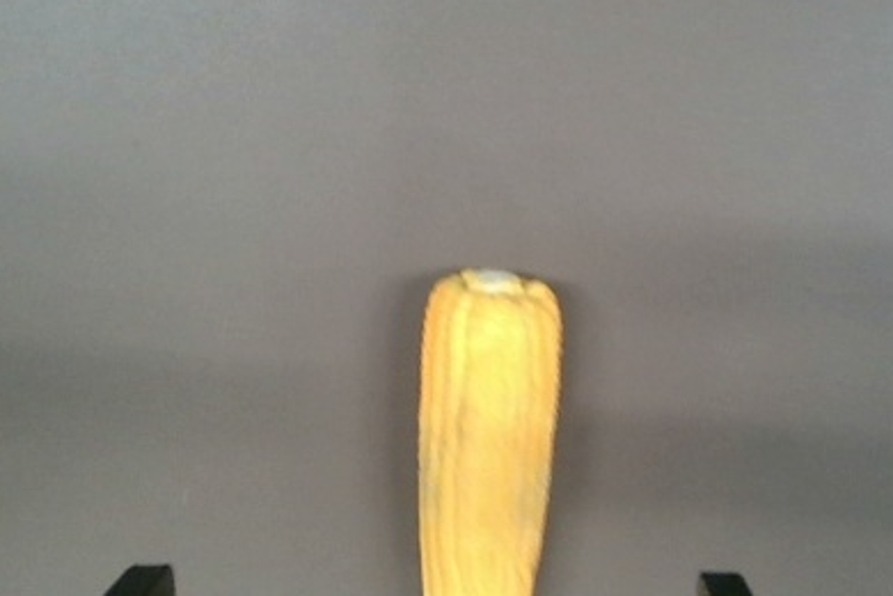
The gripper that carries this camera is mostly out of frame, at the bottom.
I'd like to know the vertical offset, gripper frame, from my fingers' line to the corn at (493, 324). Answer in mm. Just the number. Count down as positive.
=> -24
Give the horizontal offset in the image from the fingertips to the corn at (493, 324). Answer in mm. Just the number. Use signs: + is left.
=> -9
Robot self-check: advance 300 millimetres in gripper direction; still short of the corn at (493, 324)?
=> No
